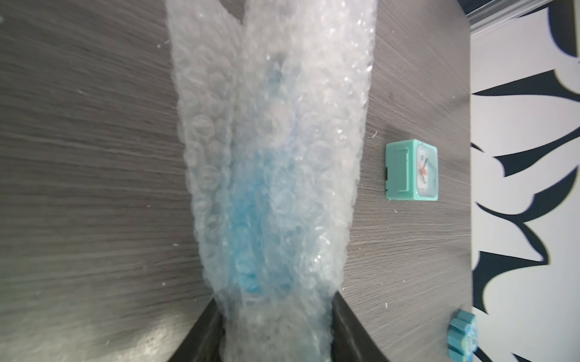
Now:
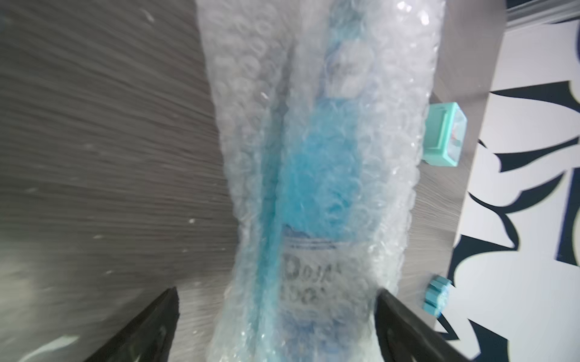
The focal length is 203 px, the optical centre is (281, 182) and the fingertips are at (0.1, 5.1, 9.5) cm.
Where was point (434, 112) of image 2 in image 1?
[394, 152]
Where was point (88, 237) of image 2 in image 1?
out of view
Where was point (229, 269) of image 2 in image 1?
out of view
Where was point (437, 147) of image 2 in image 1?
[406, 189]
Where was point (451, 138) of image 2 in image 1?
[421, 174]
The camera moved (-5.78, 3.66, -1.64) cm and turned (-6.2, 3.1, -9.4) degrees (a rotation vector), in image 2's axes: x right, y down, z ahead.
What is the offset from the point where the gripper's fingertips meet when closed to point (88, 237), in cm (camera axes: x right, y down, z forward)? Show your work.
In image 1: out of view, so can't triangulate
Depth ≈ 7.8 cm
Right of the camera = (x − centre x) × depth ÷ focal length = (88 − 281) × 7.8 ÷ 203 = -7.4 cm
Down from the camera = (y − centre y) × depth ÷ focal length = (237 − 182) × 7.8 ÷ 203 = 2.1 cm
From the fingertips = (right, down, depth) − fingertips = (-7.4, 2.1, 7.8) − (0.1, 5.1, 9.5) = (-7.5, -3.0, -1.7) cm
Between the fingers? no
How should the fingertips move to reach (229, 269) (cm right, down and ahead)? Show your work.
In image 1: out of view, so can't triangulate
Depth ≈ 11.5 cm
Right of the camera ≈ -3.0 cm
Down from the camera ≈ 4.6 cm
From the fingertips = (right, down, depth) − fingertips = (-3.0, 4.6, 11.5) − (0.1, 5.1, 9.5) = (-3.1, -0.5, 2.0) cm
Between the fingers? no
